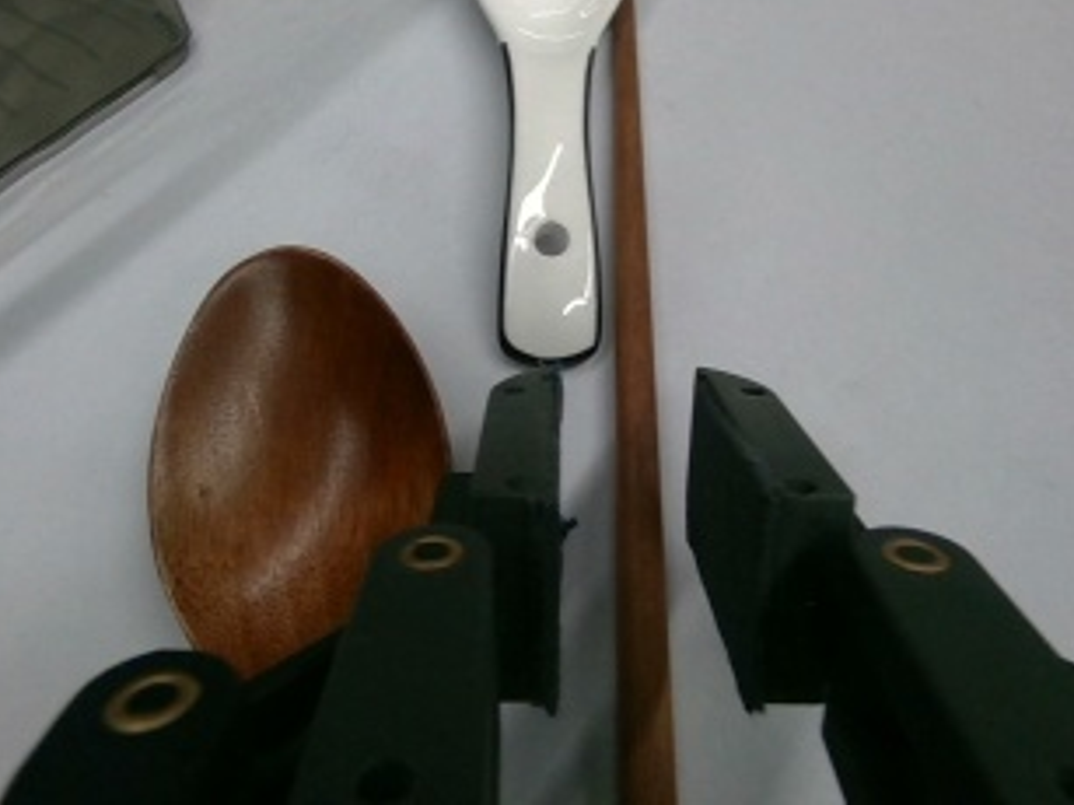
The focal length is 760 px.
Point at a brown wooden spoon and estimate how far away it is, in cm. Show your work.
Location: (299, 432)
Endpoints: (168, 595), (389, 315)
Apparent span = sqrt((389 - 168)**2 + (595 - 315)**2) = 357 px
Actual span ~ 4.9 cm
Depth = focal length * actual span / apparent span = 760 * 4.9 / 357 = 10.4 cm
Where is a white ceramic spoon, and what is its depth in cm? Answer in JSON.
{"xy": [550, 201], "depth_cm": 13.2}
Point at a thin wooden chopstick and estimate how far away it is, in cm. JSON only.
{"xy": [645, 684], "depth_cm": 10.4}
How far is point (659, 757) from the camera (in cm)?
9.9
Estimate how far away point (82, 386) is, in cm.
12.5
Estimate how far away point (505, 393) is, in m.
0.097
